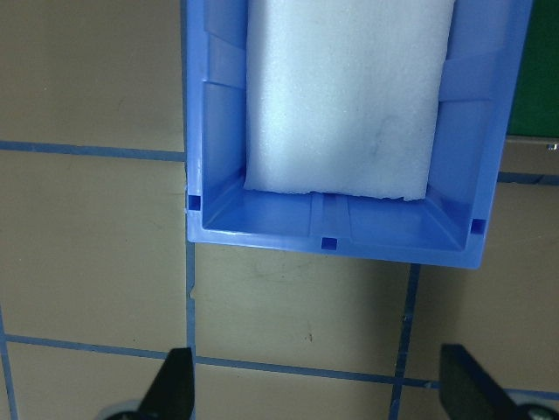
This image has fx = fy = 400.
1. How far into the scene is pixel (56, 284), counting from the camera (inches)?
about 18.4 in
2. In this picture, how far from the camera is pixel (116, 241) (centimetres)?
about 44.4 cm
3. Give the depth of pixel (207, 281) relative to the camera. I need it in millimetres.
about 446 mm
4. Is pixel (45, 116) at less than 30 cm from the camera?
nope
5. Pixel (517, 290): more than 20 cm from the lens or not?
yep
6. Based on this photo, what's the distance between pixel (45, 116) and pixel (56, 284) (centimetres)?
about 19.0 cm
